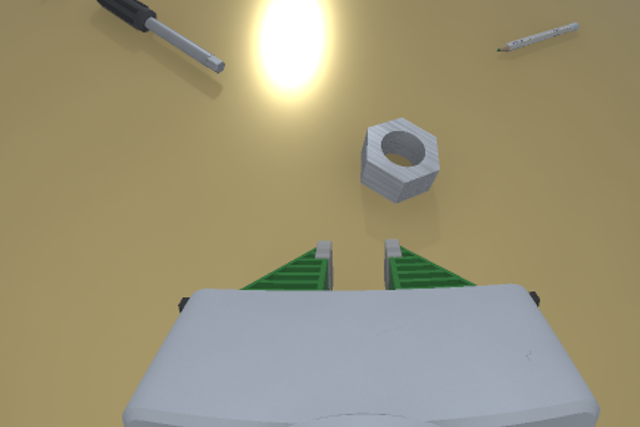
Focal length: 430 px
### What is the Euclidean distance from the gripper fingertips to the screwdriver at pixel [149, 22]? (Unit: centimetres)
roughly 22.5 cm

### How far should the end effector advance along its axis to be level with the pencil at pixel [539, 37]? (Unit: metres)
roughly 0.206 m

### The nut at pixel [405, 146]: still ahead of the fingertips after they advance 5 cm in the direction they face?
yes

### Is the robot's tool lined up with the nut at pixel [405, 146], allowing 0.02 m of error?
no

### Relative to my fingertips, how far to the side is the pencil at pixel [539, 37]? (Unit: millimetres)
162 mm right

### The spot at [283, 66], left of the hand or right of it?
left

